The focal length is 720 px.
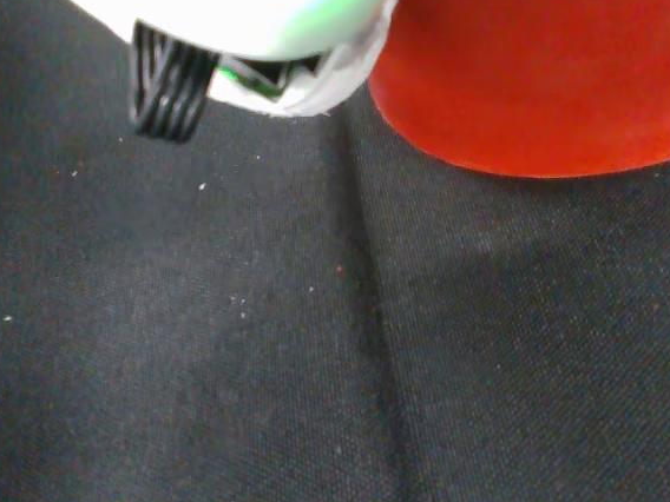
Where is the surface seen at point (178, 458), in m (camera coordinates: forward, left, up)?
(0.121, 0.026, -0.035)

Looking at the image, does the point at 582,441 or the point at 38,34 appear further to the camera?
the point at 38,34

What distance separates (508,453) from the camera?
4.16 inches

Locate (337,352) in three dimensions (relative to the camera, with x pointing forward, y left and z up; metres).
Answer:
(0.125, -0.001, -0.018)

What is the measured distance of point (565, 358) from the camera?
0.368ft

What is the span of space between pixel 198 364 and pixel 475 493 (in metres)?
0.055

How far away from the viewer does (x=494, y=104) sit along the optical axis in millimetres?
127

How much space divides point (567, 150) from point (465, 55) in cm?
2.6

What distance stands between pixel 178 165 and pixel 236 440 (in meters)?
0.076

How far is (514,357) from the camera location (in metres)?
0.115

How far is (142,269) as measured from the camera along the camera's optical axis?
0.152 meters

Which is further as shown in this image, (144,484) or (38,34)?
(38,34)

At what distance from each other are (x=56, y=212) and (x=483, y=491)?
0.396ft

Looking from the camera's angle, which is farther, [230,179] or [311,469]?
[230,179]

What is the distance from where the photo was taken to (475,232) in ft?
0.435

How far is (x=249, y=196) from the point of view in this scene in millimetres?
157

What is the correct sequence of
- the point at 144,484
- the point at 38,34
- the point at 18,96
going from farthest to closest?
the point at 38,34 > the point at 18,96 > the point at 144,484

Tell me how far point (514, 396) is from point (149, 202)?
95mm

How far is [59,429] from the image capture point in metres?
0.132

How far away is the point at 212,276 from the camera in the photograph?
145 millimetres

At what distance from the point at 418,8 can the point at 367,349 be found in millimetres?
58

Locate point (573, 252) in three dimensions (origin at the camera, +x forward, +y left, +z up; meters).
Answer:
(0.124, -0.041, 0.000)

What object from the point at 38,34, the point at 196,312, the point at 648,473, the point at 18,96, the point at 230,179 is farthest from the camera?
the point at 38,34
